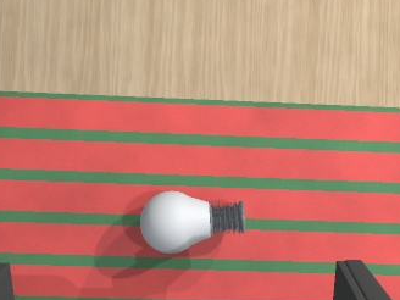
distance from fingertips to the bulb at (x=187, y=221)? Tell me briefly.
About 2.9 inches from the bulb at (x=187, y=221).
